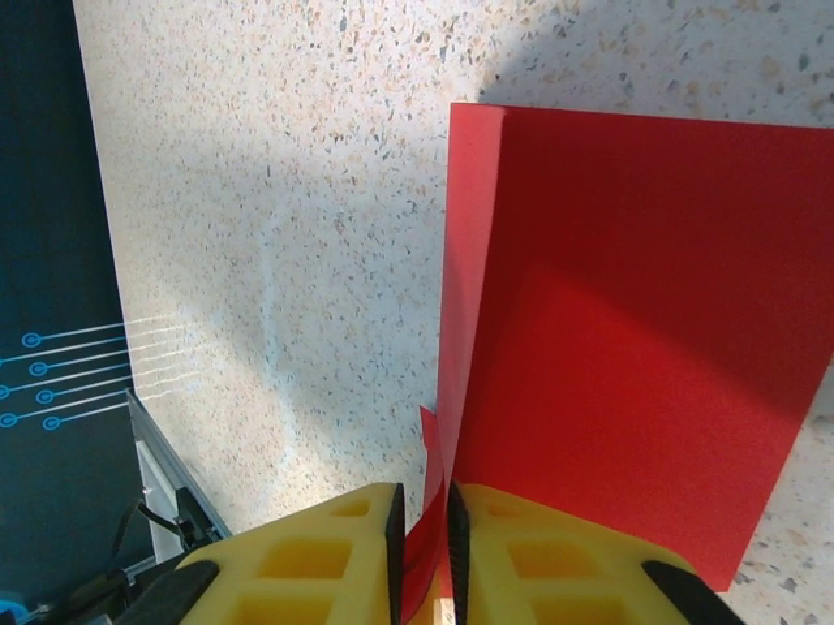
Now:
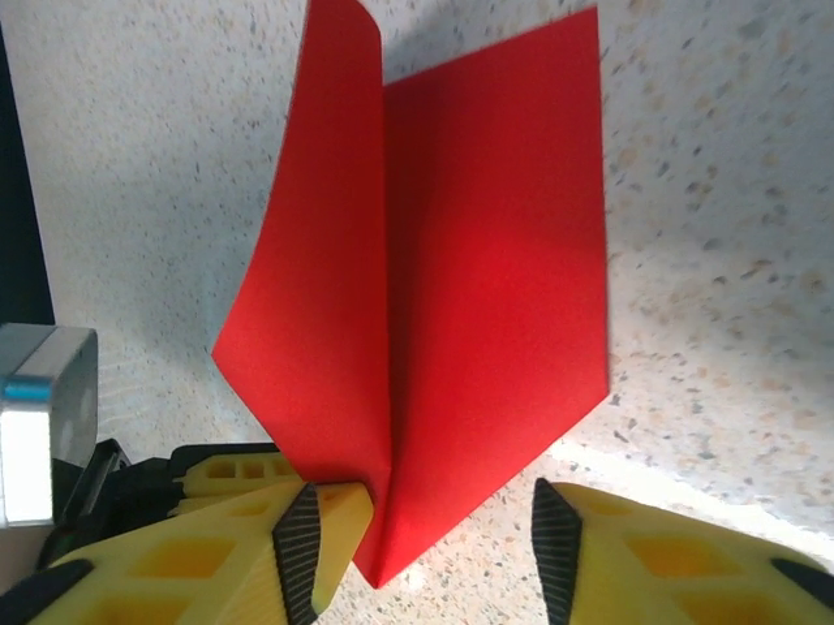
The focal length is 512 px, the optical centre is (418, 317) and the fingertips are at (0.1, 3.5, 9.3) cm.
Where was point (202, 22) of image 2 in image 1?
[282, 8]
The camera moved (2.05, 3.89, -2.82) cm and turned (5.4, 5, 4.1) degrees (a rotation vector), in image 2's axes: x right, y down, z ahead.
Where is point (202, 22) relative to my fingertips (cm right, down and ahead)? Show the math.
Match in image 1: (282, 8)
Lens distortion: small
Without the rotation = (282, 8) rotated by (-5.4, -5, -4.1) degrees = (221, 74)
Shift in y = 74 − 22 = 52 px
Pixels from centre = 74 − 317 = -243 px
Depth = (focal length × move down − pixels from centre × move ahead) ÷ shift = (512 × 3.89 − (-243) × (-2.82)) ÷ 52 = (1991.68 − 685.26) ÷ 52 = 1306.42 ÷ 52 = 25.1 cm
Right of the camera ≈ -10.7 cm
Down from the camera ≈ -14.7 cm
From the fingertips = (right, down, depth) − fingertips = (-10.7, -14.7, 25.1) − (0.1, 3.5, 9.3) = (-10.8, -18.2, 15.8) cm
Between the fingers? no
